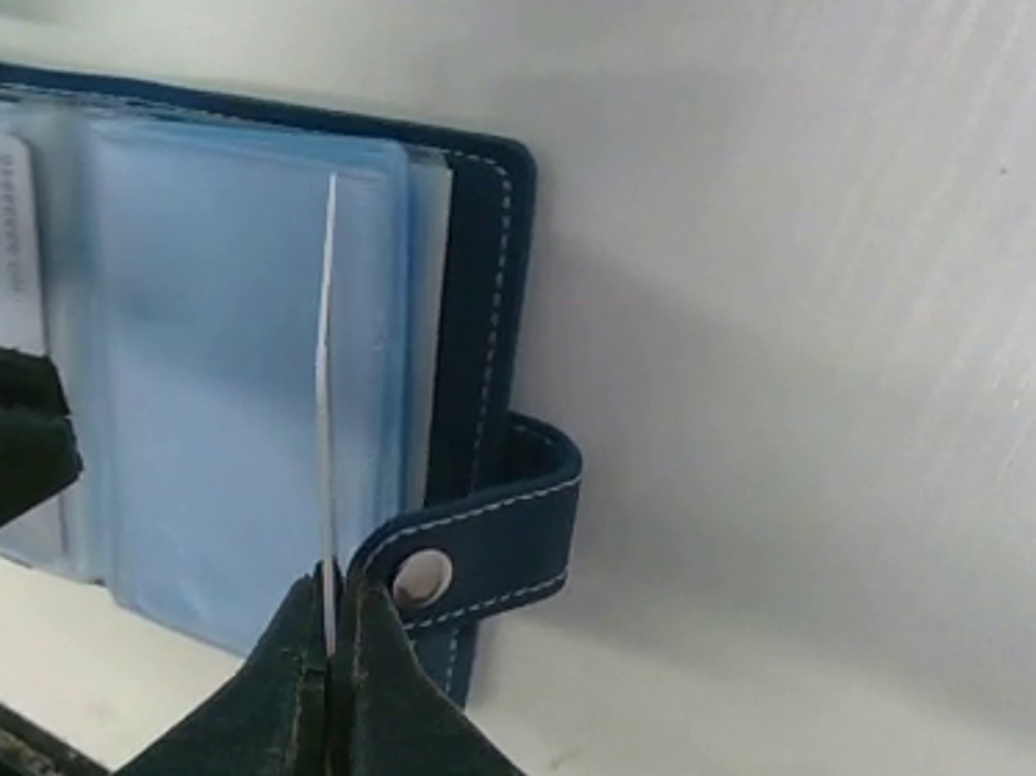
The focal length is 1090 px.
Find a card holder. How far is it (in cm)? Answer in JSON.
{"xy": [148, 206], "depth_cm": 17.2}
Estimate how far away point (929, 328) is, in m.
0.14
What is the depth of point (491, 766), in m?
0.09
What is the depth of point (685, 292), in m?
0.15
